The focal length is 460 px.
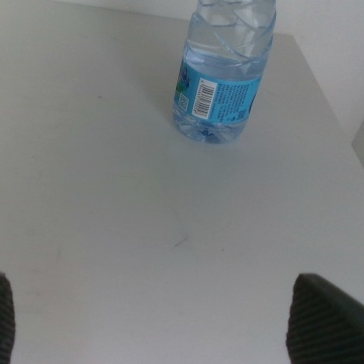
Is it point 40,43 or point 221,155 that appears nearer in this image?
point 221,155

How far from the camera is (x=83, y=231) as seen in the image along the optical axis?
294mm

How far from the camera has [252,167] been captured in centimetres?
38.4

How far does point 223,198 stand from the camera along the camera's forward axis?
34.8cm

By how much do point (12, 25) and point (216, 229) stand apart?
0.342 metres

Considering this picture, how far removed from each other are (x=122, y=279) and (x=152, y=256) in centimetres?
2.7

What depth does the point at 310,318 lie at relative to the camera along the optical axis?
0.109 meters

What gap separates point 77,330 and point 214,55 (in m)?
0.218

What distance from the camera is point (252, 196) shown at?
0.357 meters

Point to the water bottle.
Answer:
[224, 70]

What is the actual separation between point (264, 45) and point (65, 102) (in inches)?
6.88

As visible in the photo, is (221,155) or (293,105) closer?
(221,155)

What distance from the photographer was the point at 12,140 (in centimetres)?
34.7

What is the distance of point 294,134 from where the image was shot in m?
0.434

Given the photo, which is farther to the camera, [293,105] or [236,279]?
[293,105]

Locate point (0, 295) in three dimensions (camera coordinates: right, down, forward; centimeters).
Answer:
(-4.1, 2.6, 10.1)

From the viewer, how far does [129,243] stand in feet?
0.970

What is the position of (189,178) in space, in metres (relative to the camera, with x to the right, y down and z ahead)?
(0.006, -0.003, 0.358)
